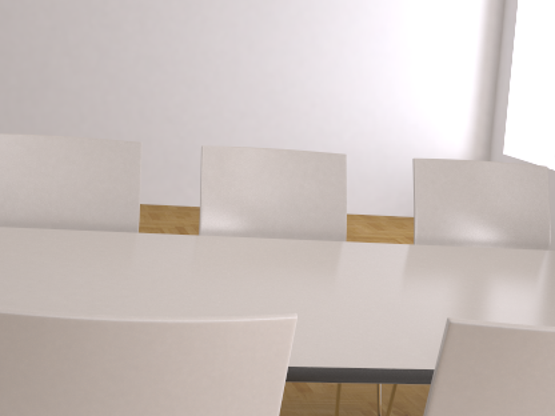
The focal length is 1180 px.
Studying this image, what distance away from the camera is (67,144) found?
11.9 ft

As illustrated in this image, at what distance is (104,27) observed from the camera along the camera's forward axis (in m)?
7.87

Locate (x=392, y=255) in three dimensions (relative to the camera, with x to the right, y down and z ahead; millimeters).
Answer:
(316, 128, 3281)

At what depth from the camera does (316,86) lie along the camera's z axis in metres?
8.28

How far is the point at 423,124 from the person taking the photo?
8.51 meters

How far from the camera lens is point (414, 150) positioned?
8.53 meters

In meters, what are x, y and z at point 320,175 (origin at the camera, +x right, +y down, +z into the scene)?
(0.14, -0.11, 3.80)

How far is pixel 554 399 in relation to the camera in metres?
1.82

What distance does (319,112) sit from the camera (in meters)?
8.32

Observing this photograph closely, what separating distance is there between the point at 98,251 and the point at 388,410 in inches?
53.2

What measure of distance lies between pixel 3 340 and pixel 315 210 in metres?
2.23

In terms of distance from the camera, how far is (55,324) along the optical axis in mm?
1591

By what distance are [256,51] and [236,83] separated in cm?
26

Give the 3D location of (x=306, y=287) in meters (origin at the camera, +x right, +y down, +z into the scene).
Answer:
(0.07, 0.18, 2.80)

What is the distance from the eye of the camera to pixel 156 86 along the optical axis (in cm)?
802

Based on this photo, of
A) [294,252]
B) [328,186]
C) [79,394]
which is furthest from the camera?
[328,186]

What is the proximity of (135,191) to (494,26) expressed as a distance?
213 inches

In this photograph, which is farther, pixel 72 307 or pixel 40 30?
pixel 40 30

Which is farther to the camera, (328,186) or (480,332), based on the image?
(328,186)

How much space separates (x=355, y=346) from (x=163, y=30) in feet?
19.3

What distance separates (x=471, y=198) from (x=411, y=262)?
2.58 feet

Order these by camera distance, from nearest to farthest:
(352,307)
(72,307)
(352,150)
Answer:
(72,307) < (352,307) < (352,150)

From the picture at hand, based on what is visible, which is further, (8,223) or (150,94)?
(150,94)
